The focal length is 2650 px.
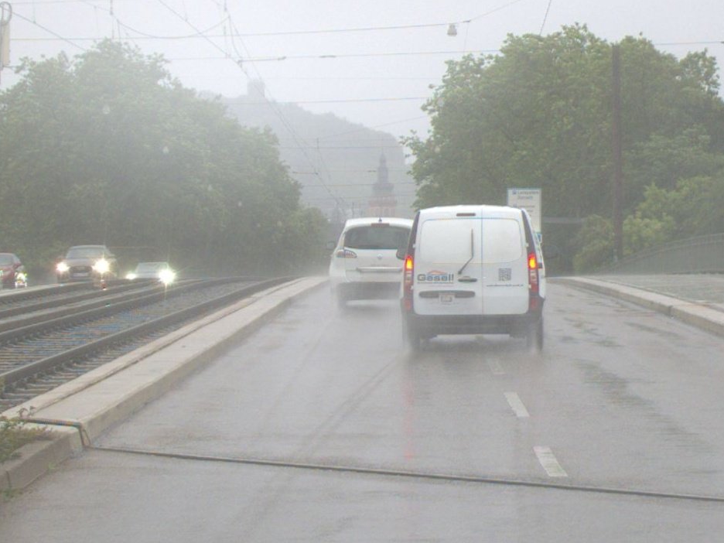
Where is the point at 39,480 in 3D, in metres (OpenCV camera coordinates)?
(-1.90, 1.22, 15.65)

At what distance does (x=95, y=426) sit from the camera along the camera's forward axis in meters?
19.2

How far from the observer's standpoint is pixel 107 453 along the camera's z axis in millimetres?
19137

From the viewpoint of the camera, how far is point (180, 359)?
1140 inches

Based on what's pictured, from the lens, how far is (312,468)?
17.8 meters

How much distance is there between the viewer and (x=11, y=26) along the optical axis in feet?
217

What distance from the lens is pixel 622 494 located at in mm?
15932

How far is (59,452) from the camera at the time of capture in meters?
17.1

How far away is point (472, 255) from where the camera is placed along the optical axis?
31.5 m

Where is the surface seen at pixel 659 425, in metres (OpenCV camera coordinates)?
(2.43, 1.25, 21.56)

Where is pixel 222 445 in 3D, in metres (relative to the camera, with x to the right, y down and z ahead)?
(-1.04, 1.30, 19.89)

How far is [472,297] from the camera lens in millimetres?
31408

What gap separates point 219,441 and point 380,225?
26.7 m
